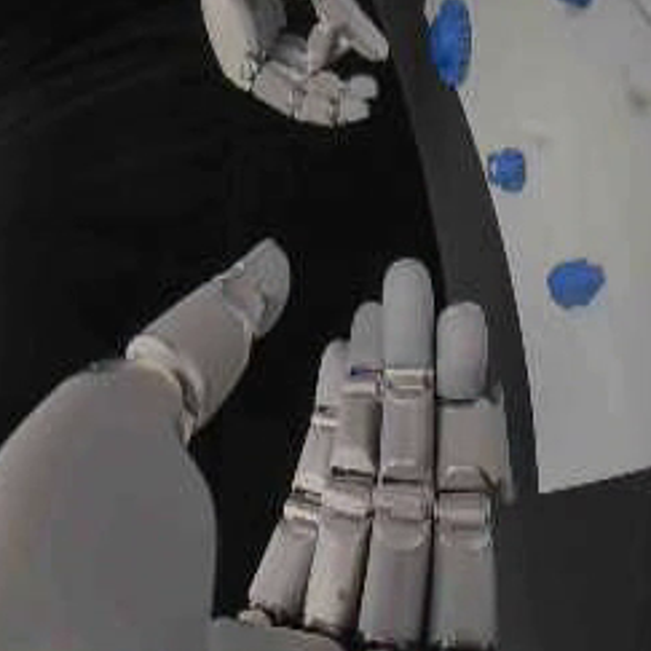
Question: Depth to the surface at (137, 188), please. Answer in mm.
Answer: 856 millimeters

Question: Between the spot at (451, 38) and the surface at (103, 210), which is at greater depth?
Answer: the surface at (103, 210)

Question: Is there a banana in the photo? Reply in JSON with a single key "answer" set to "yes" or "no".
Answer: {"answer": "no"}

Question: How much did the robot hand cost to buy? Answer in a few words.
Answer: Can't tell from the photo.

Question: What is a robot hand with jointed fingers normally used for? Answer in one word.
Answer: Grasping

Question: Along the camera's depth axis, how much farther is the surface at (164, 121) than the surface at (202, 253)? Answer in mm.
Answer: 160 millimeters

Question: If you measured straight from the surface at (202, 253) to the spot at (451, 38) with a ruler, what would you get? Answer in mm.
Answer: 627 millimeters

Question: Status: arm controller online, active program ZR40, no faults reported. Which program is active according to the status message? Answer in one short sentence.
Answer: The active program is ZR40.

